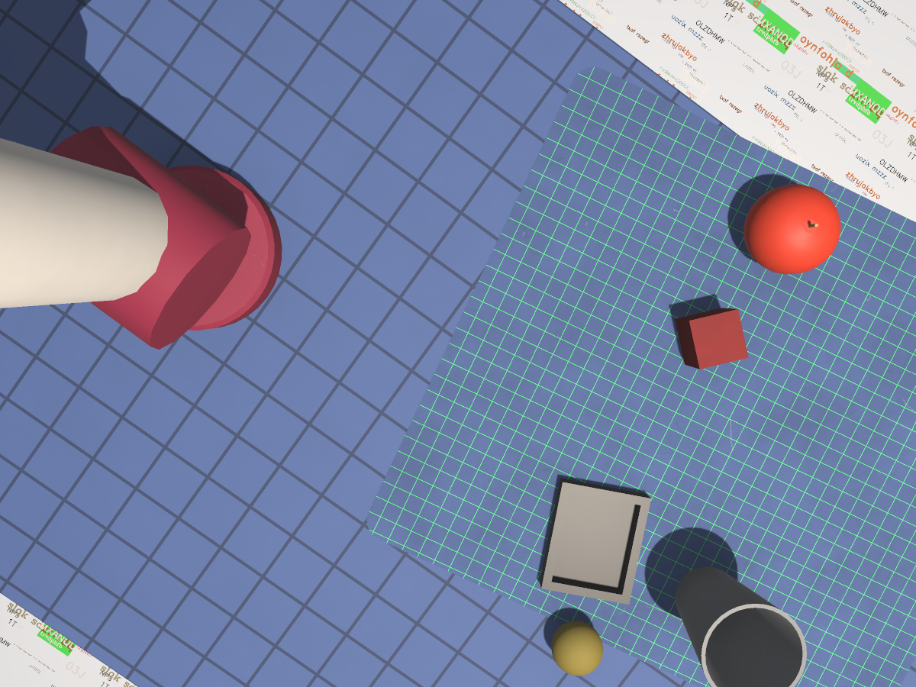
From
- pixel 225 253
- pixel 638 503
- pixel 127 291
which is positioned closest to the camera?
pixel 127 291

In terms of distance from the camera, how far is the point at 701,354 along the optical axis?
61.3 cm

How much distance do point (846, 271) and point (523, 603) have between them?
39.2 cm

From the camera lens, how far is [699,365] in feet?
2.015

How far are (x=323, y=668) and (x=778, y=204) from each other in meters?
0.535

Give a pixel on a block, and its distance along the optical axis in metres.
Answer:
(711, 338), 0.613 metres

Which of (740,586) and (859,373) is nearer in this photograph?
(740,586)

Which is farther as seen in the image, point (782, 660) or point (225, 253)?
point (782, 660)

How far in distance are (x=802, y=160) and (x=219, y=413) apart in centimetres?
125.3

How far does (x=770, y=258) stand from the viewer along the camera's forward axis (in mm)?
601

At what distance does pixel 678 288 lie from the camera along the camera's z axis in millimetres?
650

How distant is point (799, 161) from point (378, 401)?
1158 millimetres

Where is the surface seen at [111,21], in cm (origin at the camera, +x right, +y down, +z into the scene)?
(-28.3, -26.3, 63.3)

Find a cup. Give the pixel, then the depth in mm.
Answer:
(740, 636), 637 mm

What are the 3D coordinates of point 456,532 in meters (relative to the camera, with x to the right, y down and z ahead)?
(-0.002, 0.162, 0.663)

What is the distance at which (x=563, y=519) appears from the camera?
648 millimetres

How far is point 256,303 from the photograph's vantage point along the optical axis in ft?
2.047

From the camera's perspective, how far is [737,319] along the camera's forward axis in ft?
2.007

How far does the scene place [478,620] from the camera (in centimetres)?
66.8
